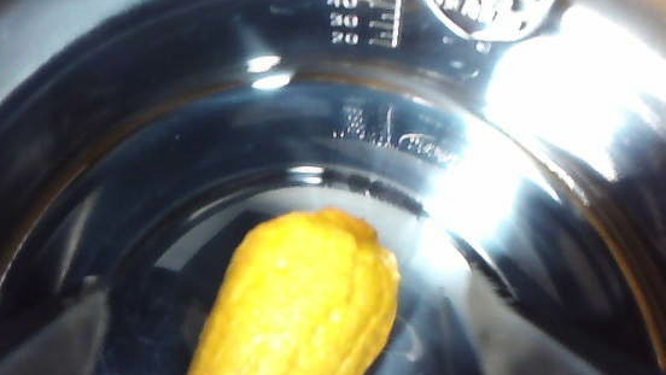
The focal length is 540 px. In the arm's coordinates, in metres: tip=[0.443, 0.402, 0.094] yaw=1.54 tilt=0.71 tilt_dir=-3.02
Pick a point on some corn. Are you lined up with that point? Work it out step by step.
Corn: pixel (287, 353)
Spot straight below the gripper: (288, 292)
Error right in the image ≈ 0.002 m
Error up in the image ≈ -0.015 m
Image right, in the arm's axes = (cos(yaw), sin(yaw)) = (cos(1.54), sin(1.54)) = (0.031, 1.000)
Image up, in the arm's axes = (-sin(yaw), cos(yaw)) = (-1.000, 0.031)
Move = error right × image right + error up × image up = 0.002 × (0.031, 1.000) + (-0.015) × (-1.000, 0.031) = (0.015, 0.002) m
New position = tip + move = (0.443, 0.402) + (0.015, 0.002) = (0.458, 0.404) m
Length of the move = √(0.015² + 0.002²) = 0.015 m
Lined up (within 0.02 m)? 0.015 < 0.02, so yes
